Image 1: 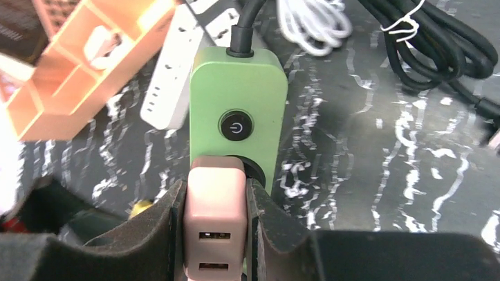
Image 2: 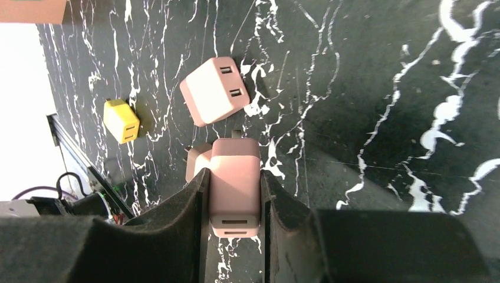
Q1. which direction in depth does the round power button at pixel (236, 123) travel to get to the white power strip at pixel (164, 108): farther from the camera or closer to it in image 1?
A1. farther

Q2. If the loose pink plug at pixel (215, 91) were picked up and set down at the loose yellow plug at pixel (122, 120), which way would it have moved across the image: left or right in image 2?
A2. left

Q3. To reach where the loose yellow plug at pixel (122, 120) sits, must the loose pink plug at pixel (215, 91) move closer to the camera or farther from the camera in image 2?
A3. farther

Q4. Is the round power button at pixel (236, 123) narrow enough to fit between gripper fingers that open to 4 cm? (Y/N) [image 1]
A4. Y.

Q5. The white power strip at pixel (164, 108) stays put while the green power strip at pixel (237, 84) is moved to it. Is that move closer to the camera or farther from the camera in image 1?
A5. farther

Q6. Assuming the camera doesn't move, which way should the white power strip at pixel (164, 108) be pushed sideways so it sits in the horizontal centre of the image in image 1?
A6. right

